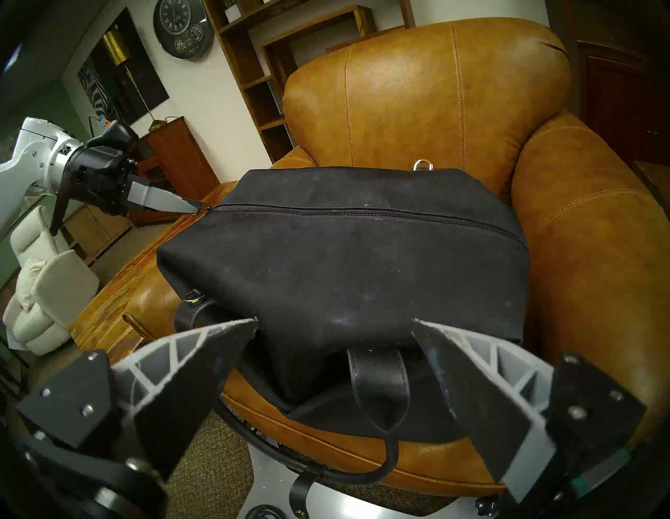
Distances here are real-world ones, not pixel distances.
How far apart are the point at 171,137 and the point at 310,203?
2.561 metres

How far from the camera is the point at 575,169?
1.198 feet

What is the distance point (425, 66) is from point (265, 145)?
1433mm

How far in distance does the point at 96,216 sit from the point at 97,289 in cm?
148.1

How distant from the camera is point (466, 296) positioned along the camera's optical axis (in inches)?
6.26

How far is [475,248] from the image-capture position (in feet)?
0.594

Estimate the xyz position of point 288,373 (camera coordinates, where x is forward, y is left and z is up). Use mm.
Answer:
(187, 32, -91)

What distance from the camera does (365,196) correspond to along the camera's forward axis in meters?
0.239

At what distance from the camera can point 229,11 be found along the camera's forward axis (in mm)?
1242

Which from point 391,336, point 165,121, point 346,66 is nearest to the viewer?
point 391,336

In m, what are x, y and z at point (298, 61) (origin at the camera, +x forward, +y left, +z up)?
(1.530, 0.217, 1.261)

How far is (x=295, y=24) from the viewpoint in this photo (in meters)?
1.390

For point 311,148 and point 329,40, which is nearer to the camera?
point 311,148

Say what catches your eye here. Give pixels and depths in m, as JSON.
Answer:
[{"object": "leather strap", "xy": [377, 373], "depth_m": 0.148}]

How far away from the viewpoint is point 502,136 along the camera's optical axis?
1.723 ft

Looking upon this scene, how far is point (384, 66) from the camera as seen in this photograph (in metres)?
0.594

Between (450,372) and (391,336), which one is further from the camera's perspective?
(391,336)

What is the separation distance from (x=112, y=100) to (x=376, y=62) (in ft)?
10.971
